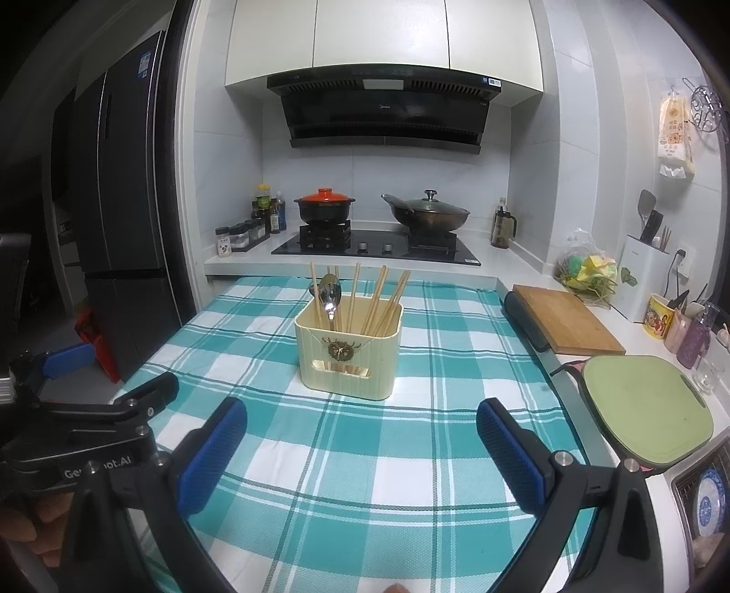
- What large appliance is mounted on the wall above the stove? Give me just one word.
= Hood
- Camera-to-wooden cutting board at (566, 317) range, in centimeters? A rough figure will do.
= 53
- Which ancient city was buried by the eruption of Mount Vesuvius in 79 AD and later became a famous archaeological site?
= Pompeii was buried by the eruption of Mount Vesuvius in 79 AD.
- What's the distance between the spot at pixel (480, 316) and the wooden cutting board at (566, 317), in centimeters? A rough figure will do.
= 23
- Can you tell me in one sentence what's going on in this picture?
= Dark gripper arms with blue pads reach over a checkered tablecloth in a kitchen, where a cream-colored holder of chopsticks and spoons stands in front of a stove with two pots.
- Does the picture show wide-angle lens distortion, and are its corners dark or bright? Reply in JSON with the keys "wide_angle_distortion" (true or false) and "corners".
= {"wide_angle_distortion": true, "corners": "dark"}
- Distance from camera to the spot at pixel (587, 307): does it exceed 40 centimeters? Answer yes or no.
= Yes.
